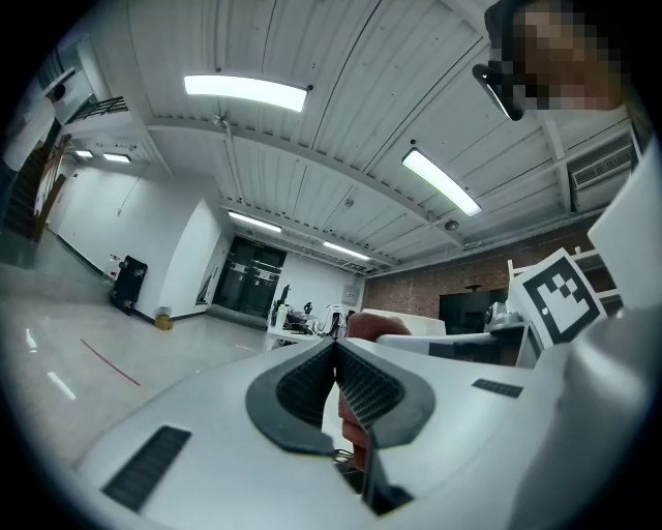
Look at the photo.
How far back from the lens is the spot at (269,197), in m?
2.90 meters.
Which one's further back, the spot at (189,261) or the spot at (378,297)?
The spot at (378,297).
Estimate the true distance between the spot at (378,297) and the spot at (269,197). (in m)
4.24 meters.
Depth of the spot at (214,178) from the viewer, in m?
2.44 meters.
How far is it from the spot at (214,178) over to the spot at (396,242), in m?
4.20 meters.
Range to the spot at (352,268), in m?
5.05 meters.
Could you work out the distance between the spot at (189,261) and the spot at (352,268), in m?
4.33 meters.
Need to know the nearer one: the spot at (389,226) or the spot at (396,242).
The spot at (389,226).
